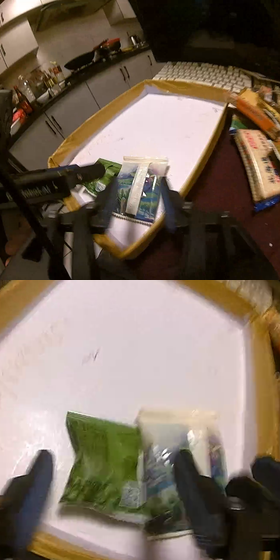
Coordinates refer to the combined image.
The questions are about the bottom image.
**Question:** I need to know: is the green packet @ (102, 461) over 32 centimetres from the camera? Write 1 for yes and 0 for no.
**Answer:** 0

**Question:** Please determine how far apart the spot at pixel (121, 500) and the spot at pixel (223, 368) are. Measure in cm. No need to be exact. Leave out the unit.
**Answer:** 18

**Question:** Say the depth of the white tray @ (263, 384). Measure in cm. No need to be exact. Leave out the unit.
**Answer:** 22

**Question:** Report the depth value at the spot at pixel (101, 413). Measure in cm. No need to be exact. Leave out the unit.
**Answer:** 17

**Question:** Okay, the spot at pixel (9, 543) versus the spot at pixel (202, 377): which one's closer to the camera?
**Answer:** spot at pixel (9, 543)

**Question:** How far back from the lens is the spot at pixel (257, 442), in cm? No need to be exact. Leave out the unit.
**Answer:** 19

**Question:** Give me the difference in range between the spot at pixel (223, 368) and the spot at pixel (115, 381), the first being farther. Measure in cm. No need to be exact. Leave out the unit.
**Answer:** 6

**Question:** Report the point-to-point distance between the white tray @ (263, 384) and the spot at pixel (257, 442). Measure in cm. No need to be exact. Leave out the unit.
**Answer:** 6

